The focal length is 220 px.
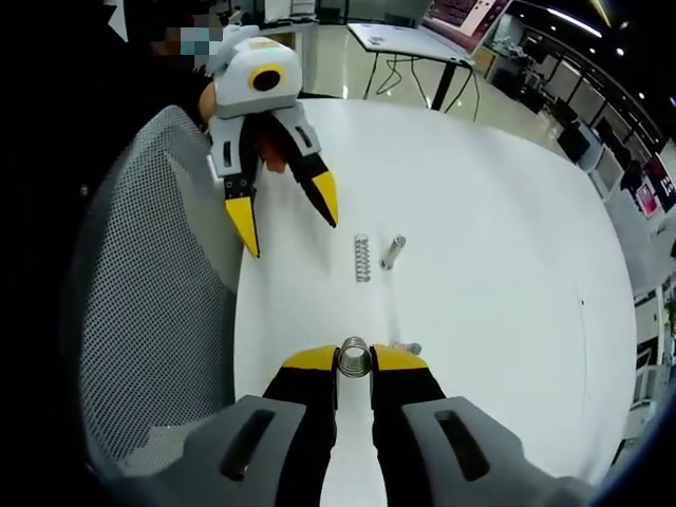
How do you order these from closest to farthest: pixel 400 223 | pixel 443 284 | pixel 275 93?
1. pixel 275 93
2. pixel 443 284
3. pixel 400 223

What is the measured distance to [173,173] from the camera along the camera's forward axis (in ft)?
0.58

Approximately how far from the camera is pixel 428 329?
22.1 centimetres

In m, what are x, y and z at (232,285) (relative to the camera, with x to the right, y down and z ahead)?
(-0.140, 0.045, 0.252)

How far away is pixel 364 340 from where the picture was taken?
213 millimetres

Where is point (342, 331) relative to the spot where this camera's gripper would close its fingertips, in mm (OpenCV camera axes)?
(-6, 21, 91)

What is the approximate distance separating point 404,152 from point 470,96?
288.0 cm

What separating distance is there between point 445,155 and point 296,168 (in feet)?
0.97

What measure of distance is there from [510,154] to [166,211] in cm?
65.4

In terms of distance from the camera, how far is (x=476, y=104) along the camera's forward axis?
1.94 metres

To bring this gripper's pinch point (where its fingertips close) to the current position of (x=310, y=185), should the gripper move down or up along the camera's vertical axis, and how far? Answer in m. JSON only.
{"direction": "up", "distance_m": 0.117}

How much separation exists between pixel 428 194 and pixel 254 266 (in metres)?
0.26

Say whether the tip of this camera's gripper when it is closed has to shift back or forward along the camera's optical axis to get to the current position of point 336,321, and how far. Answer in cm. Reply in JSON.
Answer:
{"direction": "forward", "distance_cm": 9.5}

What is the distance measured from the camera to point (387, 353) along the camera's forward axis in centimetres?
9.7

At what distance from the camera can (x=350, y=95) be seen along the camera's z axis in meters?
1.78

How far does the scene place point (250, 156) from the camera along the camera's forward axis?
0.551 feet

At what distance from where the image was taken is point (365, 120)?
380 millimetres

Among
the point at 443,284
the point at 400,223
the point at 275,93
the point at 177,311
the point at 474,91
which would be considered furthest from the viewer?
the point at 474,91

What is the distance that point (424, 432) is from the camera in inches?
1.61

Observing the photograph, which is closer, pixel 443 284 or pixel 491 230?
pixel 443 284

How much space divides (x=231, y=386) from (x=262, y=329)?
95 millimetres

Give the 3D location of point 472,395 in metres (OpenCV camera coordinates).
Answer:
(0.147, 0.169, 0.185)

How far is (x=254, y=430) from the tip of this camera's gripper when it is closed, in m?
0.09

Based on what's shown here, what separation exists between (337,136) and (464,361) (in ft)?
1.26

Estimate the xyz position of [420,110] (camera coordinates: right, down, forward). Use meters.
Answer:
(0.177, -0.324, 0.426)

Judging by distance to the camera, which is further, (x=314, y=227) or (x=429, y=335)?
(x=314, y=227)
